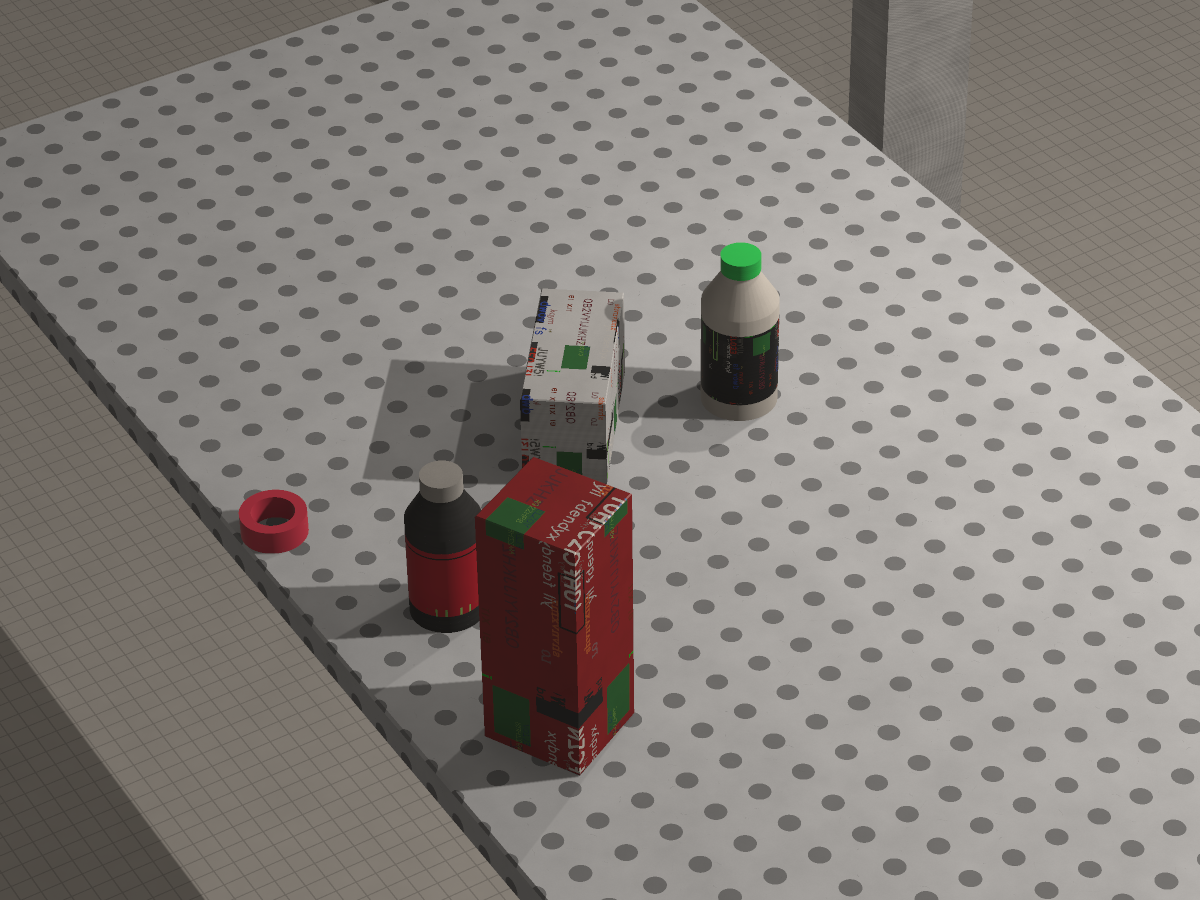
Pixel 466,849 and the bottle near 442,551: distance? Use meters. A rough figure will do. Leave out the unit.
1.0
I want the one farther from the camera, the bottle near 442,551 or pixel 466,849.
pixel 466,849
What is the depth value of the box near 574,381? Use meters. A rough figure will do. Leave out the unit.
2.6
